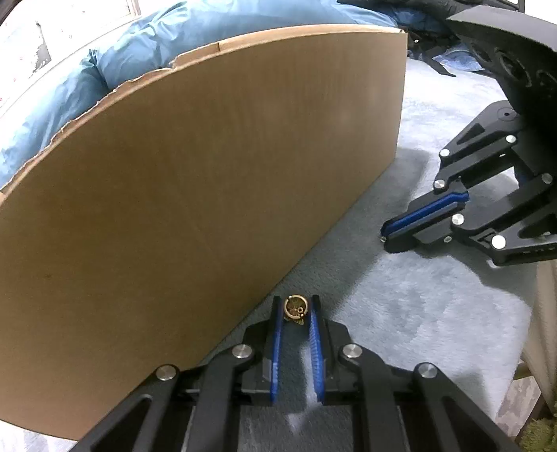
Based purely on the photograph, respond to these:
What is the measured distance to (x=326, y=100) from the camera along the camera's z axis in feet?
0.28

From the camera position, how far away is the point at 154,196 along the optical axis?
0.05 meters

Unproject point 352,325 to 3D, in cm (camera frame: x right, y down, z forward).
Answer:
(3.4, 4.6, 10.4)

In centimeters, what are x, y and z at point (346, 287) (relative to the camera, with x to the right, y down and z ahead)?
(3.5, 3.1, 11.9)

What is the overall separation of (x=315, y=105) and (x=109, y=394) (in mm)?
138

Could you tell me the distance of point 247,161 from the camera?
7.3cm

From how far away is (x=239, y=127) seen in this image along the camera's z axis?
6.4 centimetres

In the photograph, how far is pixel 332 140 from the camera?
0.333 ft

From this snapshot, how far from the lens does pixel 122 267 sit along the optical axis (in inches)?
2.14

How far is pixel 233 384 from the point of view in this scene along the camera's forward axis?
0.06 meters

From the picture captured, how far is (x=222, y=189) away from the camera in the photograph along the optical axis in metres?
0.07

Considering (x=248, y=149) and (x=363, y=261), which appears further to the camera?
(x=363, y=261)

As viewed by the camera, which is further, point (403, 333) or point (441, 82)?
point (441, 82)

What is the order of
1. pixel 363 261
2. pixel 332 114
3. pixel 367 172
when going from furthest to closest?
pixel 367 172 → pixel 363 261 → pixel 332 114

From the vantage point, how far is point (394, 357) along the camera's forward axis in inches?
3.50

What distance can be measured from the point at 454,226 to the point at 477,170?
0.05 metres

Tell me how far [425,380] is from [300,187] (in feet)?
0.28

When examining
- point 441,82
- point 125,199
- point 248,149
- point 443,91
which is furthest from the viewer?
point 441,82

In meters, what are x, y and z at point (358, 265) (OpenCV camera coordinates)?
(0.043, 0.021, 0.126)

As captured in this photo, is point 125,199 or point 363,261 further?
point 363,261

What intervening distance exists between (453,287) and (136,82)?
1.026 ft

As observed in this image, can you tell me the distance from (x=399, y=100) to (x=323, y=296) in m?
0.14
